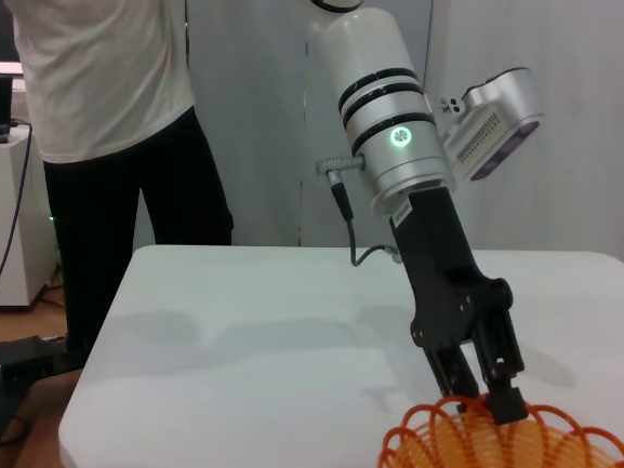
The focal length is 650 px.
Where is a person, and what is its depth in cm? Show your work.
Position in the image: (117, 162)
Endpoints: (46, 181), (210, 150)
Size in the image = sqrt((210 - 46)^2 + (181 - 150)^2) = 167 px
Actual size ≈ 32.4 cm
Distance from the camera = focal length * actual size / size in the image = 650 * 32.4 / 167 = 126.1 cm
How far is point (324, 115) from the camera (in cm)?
189.7
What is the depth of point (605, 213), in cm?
107.4
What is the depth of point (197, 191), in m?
1.336
